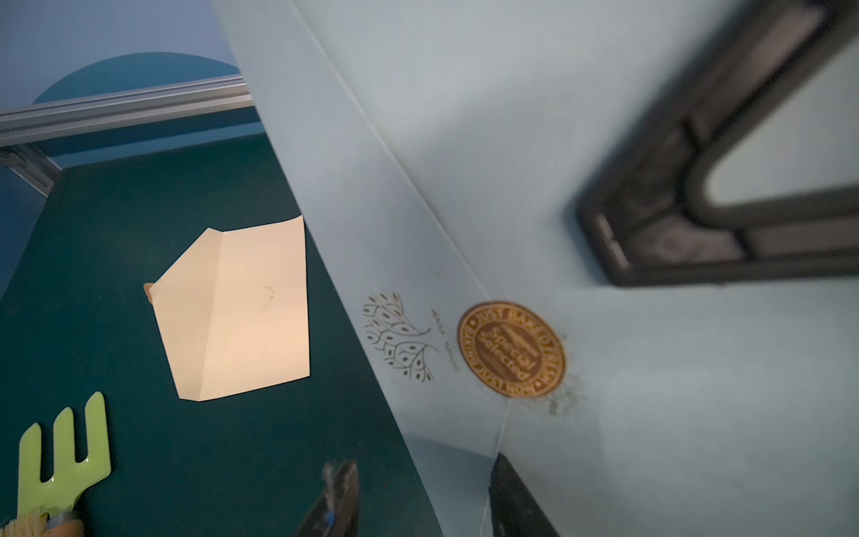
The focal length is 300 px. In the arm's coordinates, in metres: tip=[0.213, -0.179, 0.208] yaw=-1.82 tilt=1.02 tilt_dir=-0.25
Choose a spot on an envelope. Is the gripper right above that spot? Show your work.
Envelope: at (228, 299)
Spot straight below the gripper: (422, 480)
Offset right in the image ~ -0.228 m
Offset up in the image ~ 0.171 m
Image right, in the arm's axes = (cos(yaw), sin(yaw)) = (cos(-1.82), sin(-1.82)) = (-0.247, -0.969)
Image up, in the arm's axes = (-sin(yaw), cos(yaw)) = (0.969, -0.247)
Move = offset right * image right + offset up * image up = -0.228 * (-0.247, -0.969) + 0.171 * (0.969, -0.247) = (0.222, 0.179) m
Goal = tip + move = (0.213, -0.179) + (0.222, 0.179) = (0.435, 0.000) m
Distance to move = sqrt(0.222**2 + 0.179**2) = 0.285 m
Lined up (within 0.02 m)? 0.285 >= 0.02, so no
